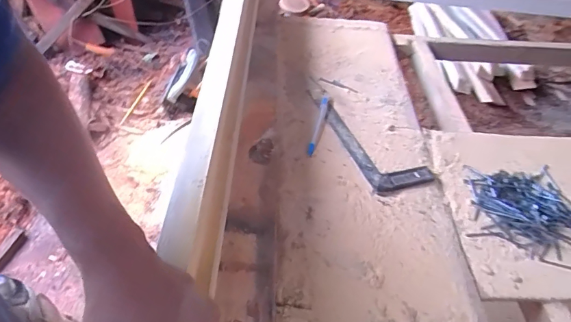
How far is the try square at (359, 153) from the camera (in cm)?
68.7
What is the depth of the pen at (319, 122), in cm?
69.6
